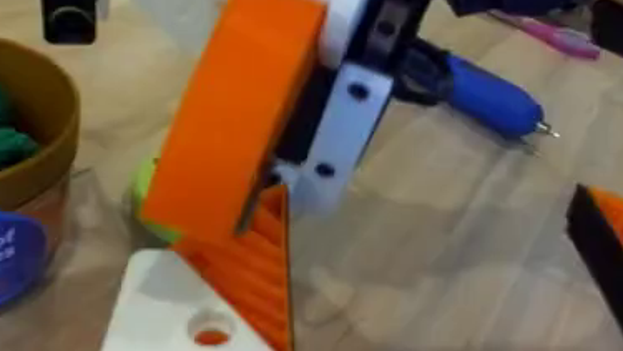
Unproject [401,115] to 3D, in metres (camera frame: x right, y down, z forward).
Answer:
(0.086, -0.058, 0.589)

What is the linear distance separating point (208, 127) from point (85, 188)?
0.324 meters

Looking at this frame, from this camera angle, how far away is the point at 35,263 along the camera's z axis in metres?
0.310

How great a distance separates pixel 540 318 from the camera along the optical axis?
0.410m

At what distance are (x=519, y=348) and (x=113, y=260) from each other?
0.845 ft

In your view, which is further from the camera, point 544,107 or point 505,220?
point 544,107

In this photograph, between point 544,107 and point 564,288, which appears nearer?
point 564,288

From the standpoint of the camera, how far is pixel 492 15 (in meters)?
0.890

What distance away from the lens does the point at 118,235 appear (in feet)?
1.236

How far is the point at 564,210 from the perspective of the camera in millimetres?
525

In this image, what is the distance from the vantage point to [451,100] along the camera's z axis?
2.033ft

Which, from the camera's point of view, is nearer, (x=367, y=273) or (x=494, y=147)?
(x=367, y=273)

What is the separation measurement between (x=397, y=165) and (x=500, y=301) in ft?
0.493

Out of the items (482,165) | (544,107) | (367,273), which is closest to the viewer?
(367,273)

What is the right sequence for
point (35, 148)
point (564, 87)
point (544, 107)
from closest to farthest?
point (35, 148)
point (544, 107)
point (564, 87)

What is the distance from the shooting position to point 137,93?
510 mm

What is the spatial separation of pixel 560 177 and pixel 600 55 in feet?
1.266

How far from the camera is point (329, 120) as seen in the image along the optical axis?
208 mm

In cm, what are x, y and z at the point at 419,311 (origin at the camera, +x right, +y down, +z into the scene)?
(6.9, 8.7, 38.8)

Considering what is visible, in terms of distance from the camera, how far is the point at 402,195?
48.6 centimetres

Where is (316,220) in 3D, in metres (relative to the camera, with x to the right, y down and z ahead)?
(0.003, 0.032, 0.436)

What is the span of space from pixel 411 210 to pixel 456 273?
6.6 centimetres

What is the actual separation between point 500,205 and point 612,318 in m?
0.121
